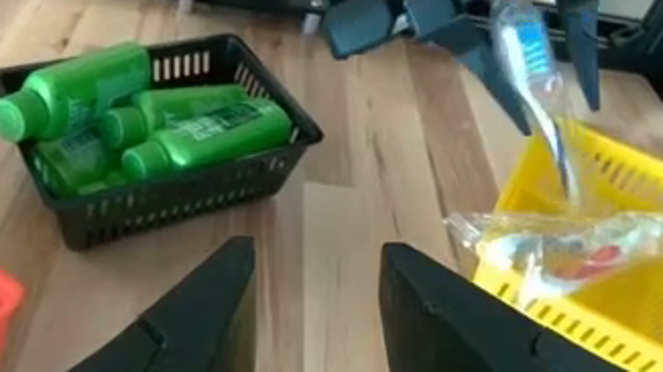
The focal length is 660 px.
Query: If you had to point to where the black bin at [108, 214] is, would you point right or left of centre?
(a) left
(b) right
Result: (a)
Query: Is the green mini bottle at [74, 90] inside a full-height crop that spans from the image's left edge to the gripper?
(a) no
(b) yes
Result: (b)
Query: If the image were flipped top to bottom before planning, on which side, right or left, would the black bin at [108, 214] appear?
(a) left
(b) right
Result: (a)
